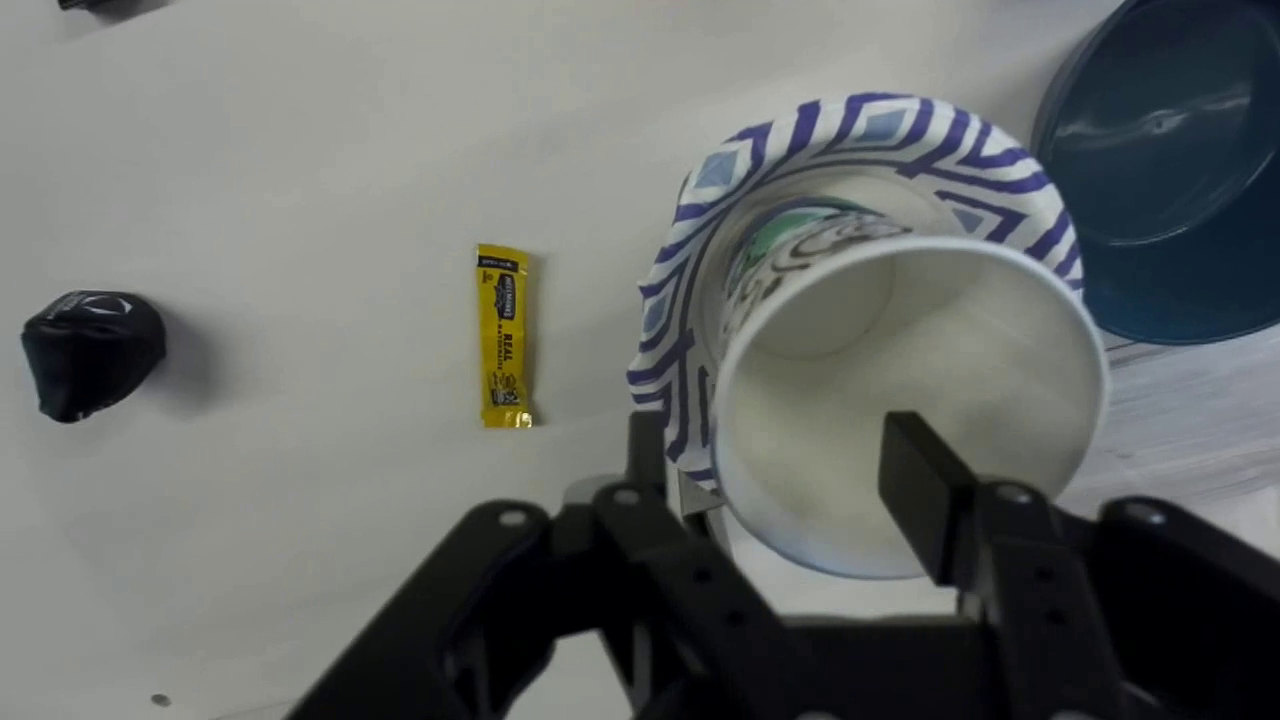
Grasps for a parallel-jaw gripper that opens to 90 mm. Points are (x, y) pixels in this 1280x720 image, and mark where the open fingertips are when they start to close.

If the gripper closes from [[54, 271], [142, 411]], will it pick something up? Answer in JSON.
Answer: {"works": true}

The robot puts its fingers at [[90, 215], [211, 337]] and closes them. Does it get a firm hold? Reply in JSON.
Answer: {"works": false, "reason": "misses"}

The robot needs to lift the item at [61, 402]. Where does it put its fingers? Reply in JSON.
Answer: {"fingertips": [[36, 285], [161, 395]]}

